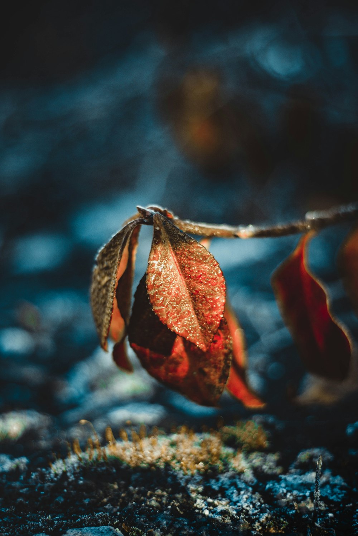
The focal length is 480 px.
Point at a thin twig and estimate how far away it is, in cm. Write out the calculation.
Pixel: (317, 492)
Endpoints: (313, 533), (320, 454)
Apparent span = √((320 - 313)² + (533 - 454)²) = 79 px
Actual span ≈ 1.9 cm
Distance = focal length · actual span / apparent span = 480 · 1.9 / 79 = 11.5 cm
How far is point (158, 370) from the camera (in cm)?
11.6
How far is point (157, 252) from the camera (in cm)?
10.5
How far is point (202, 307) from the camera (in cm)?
10.4
